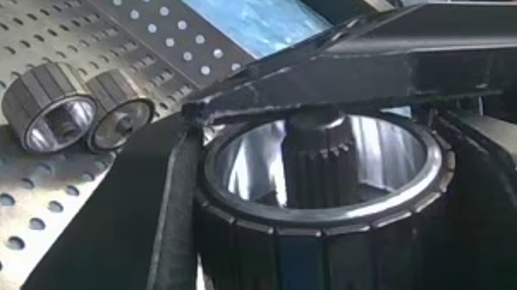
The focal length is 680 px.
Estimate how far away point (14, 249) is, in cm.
23.0
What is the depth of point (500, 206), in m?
0.080
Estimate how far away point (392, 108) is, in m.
0.104
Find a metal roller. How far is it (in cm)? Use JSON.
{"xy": [322, 232], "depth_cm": 7.5}
